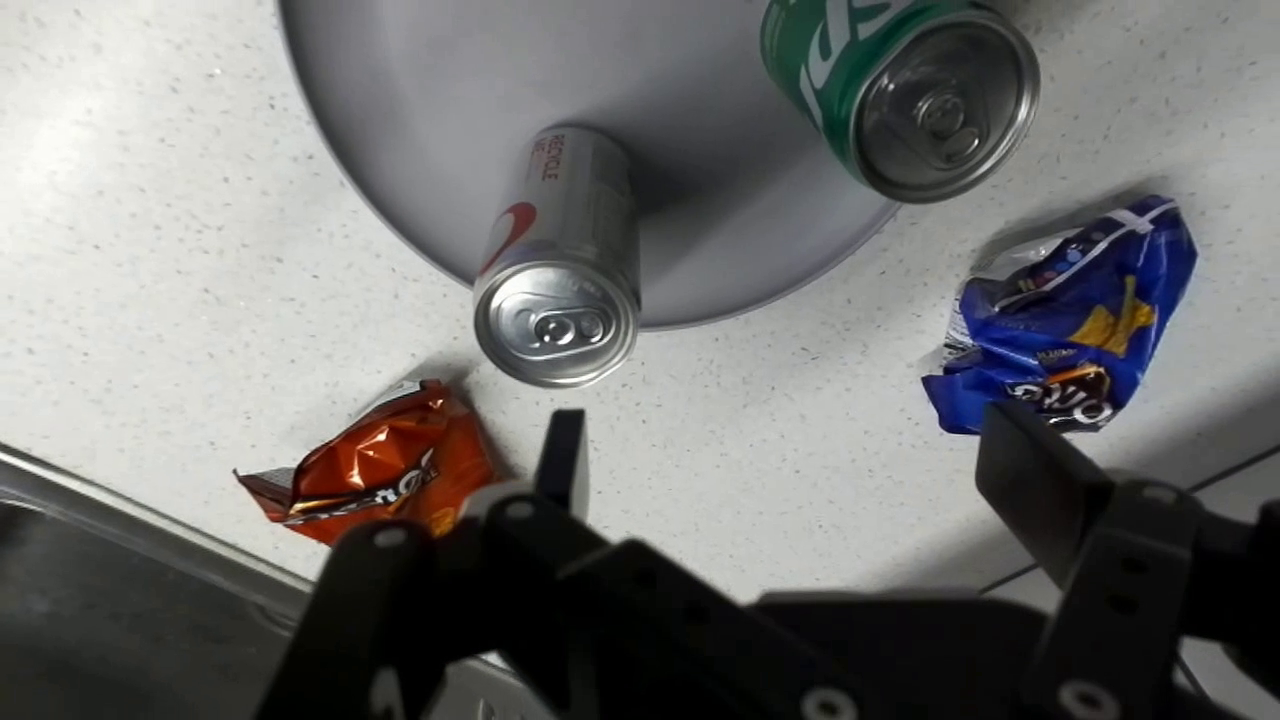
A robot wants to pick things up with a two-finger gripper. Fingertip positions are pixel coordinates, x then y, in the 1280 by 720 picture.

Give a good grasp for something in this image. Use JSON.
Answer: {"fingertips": [[452, 267], [666, 284]]}

